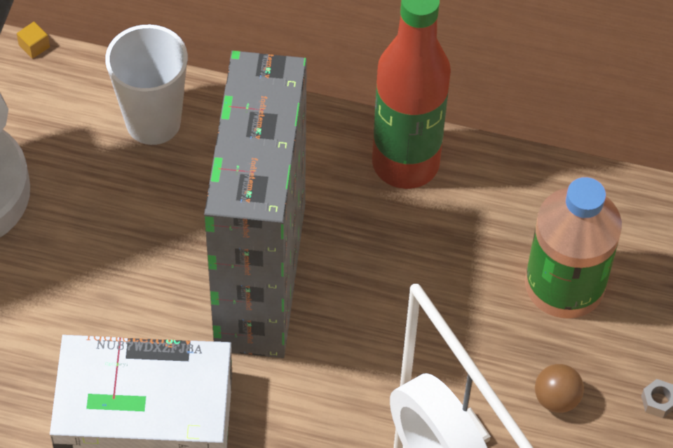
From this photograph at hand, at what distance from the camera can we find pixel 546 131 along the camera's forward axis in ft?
7.006

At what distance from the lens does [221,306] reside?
1.591m

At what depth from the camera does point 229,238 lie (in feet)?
4.913

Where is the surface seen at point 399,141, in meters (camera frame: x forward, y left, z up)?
(1.684, -0.053, 0.069)

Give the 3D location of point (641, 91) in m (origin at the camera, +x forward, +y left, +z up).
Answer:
(2.034, -0.311, 0.135)

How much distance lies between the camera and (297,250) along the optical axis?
1.689 meters

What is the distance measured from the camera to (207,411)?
1573 mm

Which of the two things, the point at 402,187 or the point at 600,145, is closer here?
the point at 402,187

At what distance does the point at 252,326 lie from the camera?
1.614 m

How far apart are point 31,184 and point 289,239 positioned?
29.0cm

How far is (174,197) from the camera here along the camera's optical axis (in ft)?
5.696

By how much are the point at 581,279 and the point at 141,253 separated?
0.375m

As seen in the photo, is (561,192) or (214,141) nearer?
(561,192)

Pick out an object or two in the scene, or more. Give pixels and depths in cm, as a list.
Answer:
- nut (655,406): 162.6 cm
- box (141,393): 157.9 cm

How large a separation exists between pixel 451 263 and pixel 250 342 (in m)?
0.193

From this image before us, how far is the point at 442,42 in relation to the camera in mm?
2050

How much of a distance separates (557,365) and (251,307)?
253 millimetres

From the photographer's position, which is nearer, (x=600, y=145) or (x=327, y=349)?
(x=327, y=349)
